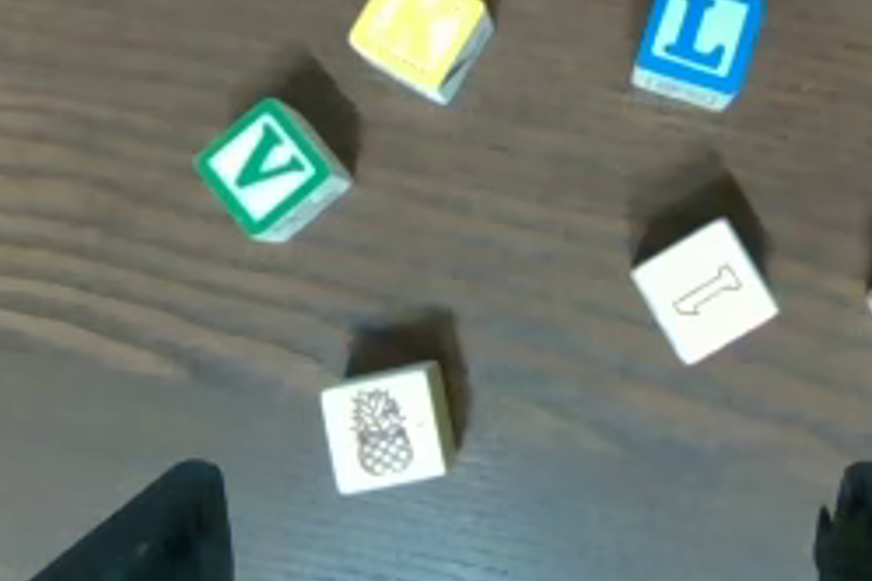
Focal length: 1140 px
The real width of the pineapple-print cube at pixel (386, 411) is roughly 3 centimeters.
